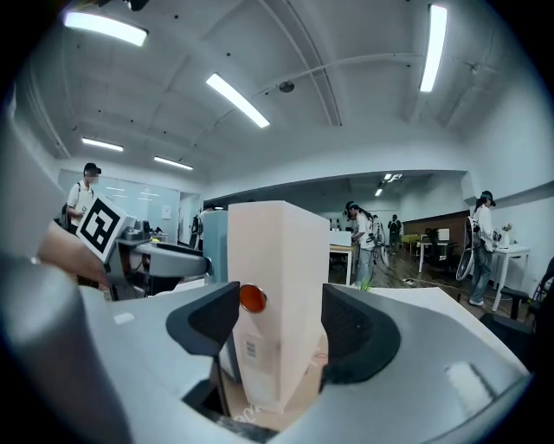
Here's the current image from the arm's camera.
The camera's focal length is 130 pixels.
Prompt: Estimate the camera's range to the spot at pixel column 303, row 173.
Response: Around 109.7 in.

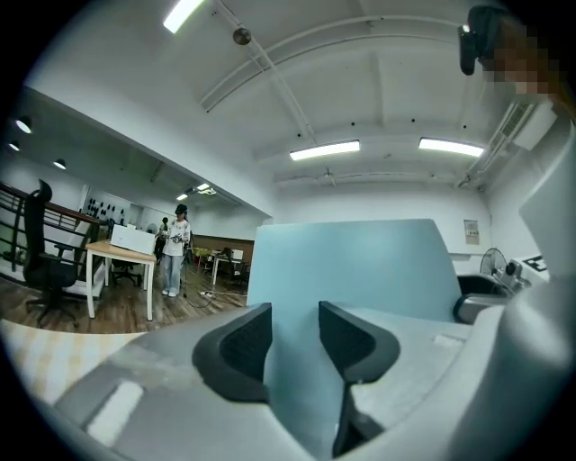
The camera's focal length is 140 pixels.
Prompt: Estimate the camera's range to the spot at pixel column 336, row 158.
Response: Around 103.9 in.

